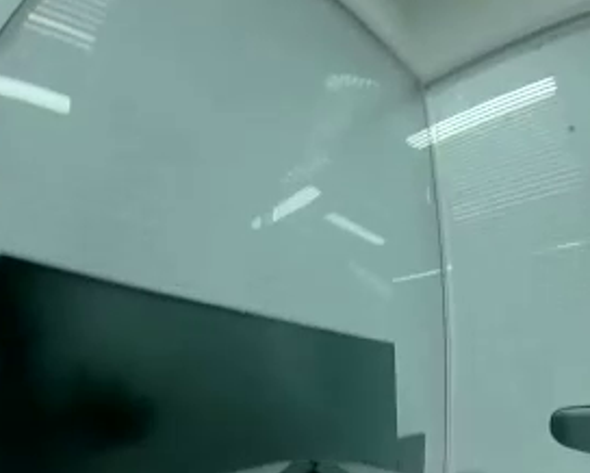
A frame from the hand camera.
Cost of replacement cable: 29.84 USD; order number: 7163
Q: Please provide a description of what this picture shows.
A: The picture shows an upward-tilted view of a corner with pale, glossy wall panels, with a large dark rectangular object in front of them.
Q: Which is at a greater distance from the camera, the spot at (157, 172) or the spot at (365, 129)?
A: spot at (365, 129)
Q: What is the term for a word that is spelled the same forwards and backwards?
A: Such a word is called a palindrome.
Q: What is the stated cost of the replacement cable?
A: The replacement cable costs 29.84 USD.
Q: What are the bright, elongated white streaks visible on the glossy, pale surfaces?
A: They are reflections of lights.
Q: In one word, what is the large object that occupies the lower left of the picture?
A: Monitor
